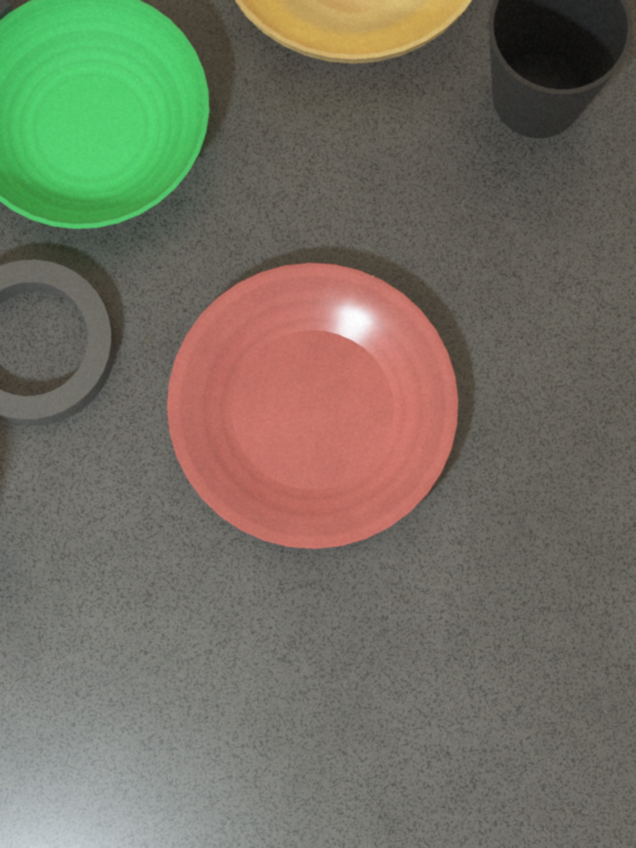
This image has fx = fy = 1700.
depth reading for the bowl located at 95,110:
115.4 cm
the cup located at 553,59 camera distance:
115.9 cm
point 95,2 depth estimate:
113.4 cm
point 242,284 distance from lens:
111.2 cm
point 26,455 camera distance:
111.5 cm
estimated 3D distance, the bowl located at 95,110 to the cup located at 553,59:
31.3 cm
